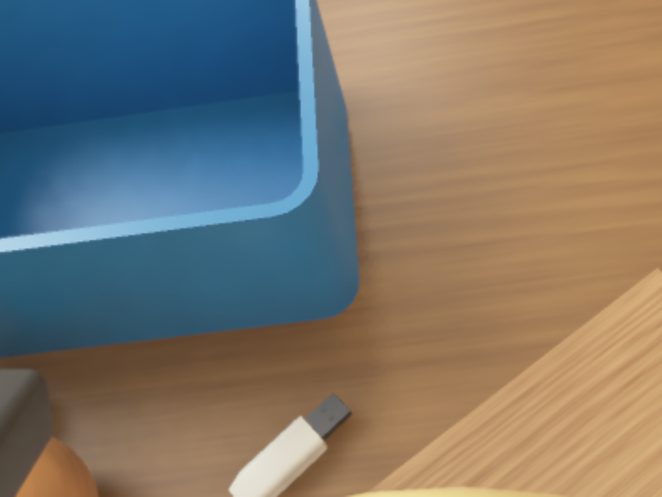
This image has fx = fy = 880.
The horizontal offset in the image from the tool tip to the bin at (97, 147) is 0.108 meters left.
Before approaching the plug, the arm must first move 0.031 meters left and 0.087 meters down.
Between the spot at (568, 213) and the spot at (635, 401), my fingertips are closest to the spot at (635, 401).
